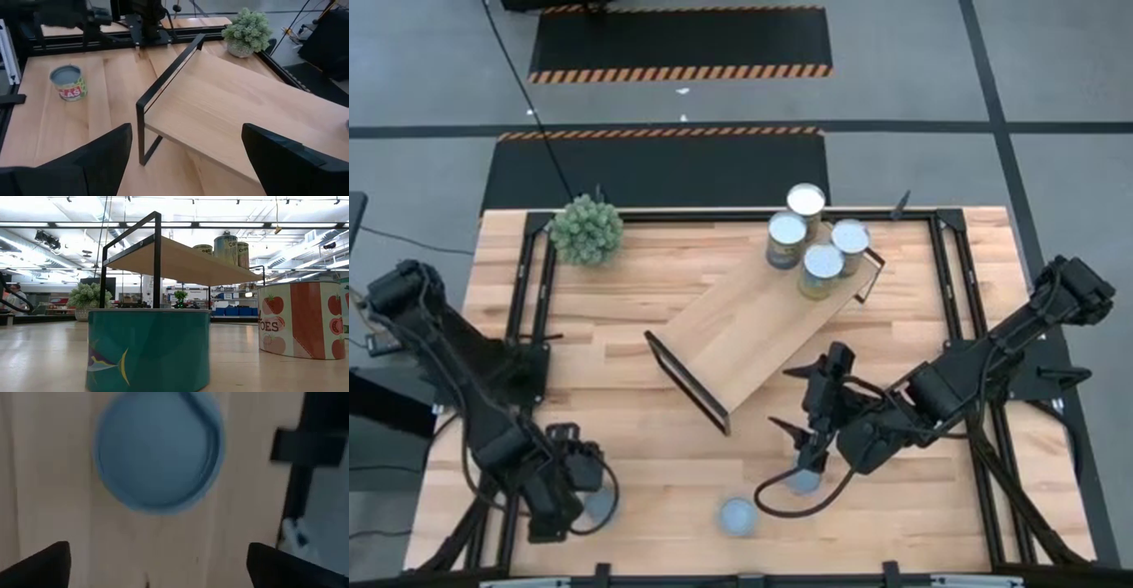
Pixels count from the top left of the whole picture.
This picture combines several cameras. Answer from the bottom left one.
The grey-topped can at (159, 444) sits 5 cm from the gripper's fingertips.
